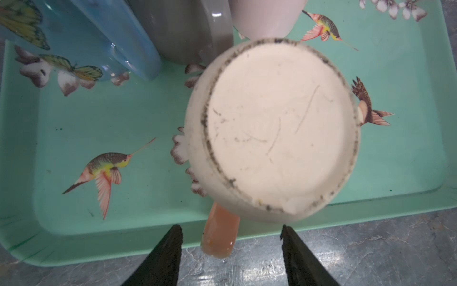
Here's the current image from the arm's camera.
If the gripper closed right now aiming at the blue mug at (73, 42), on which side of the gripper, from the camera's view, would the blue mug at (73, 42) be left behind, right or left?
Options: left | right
left
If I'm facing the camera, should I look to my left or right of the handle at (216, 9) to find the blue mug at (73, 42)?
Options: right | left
right
